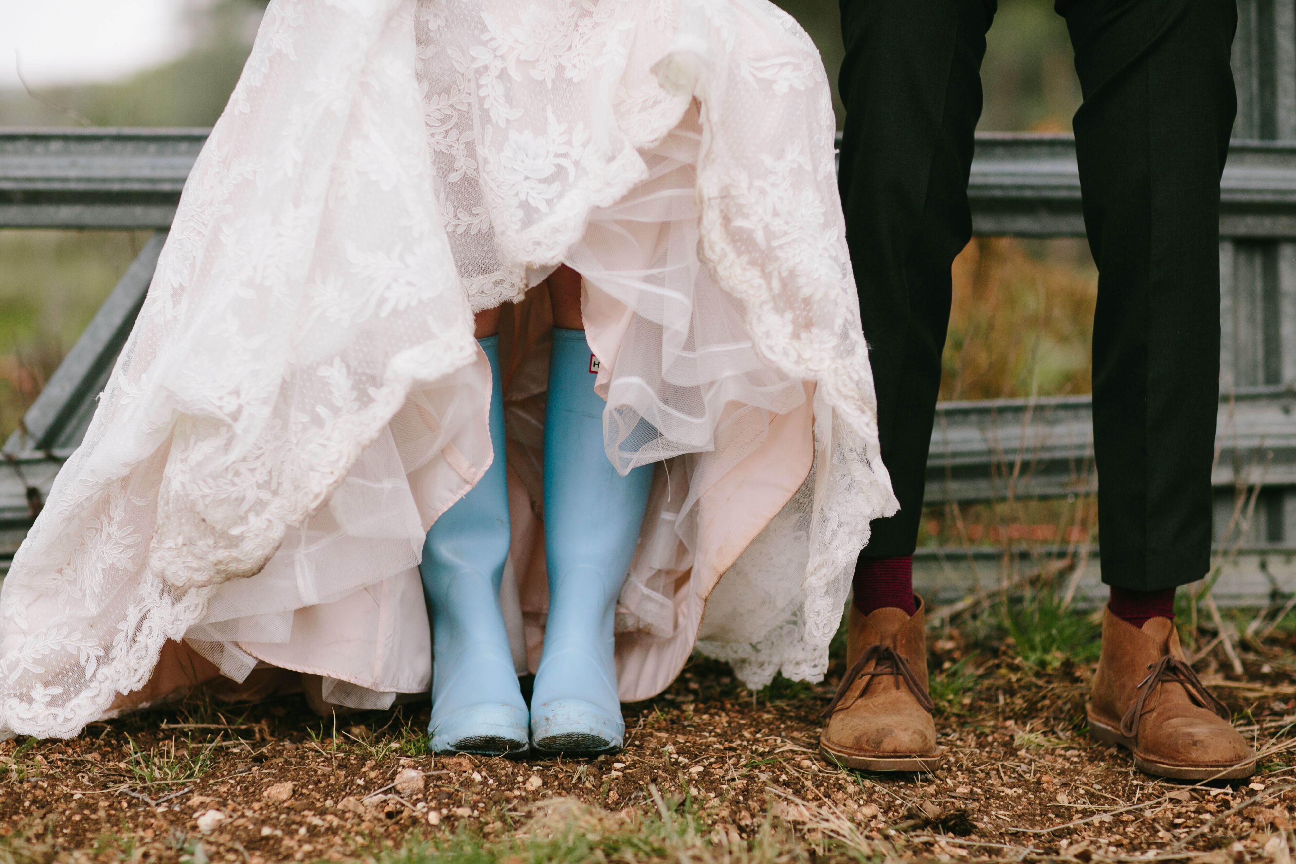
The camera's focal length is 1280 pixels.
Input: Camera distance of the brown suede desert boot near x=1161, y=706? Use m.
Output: 1.181 meters
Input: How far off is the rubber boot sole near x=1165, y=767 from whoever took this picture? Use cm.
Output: 115.2 centimeters
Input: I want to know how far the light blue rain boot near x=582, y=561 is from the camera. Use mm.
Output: 1224 millimeters
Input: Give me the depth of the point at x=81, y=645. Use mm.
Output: 1130 millimeters
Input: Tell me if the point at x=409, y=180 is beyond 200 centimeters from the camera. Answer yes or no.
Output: no
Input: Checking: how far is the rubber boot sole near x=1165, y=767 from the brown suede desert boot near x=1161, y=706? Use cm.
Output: 5.7 centimeters
